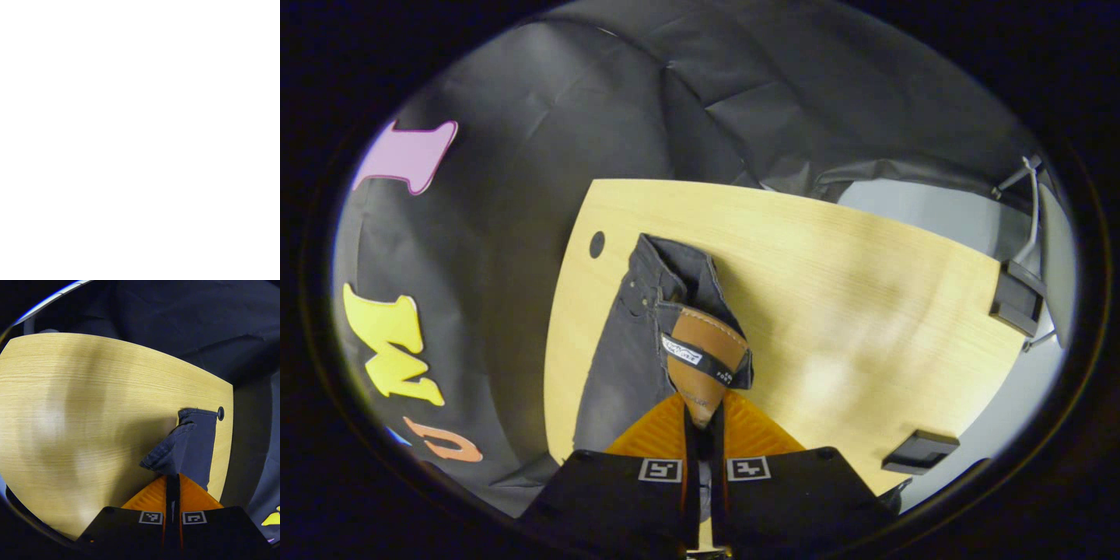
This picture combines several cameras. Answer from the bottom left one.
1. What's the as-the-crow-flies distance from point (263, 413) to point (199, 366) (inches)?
16.7
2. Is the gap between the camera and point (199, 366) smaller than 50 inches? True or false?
true
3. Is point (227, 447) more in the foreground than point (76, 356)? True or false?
false
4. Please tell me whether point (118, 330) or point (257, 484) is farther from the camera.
point (118, 330)
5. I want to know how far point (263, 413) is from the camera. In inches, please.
13.3
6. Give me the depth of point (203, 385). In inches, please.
13.5
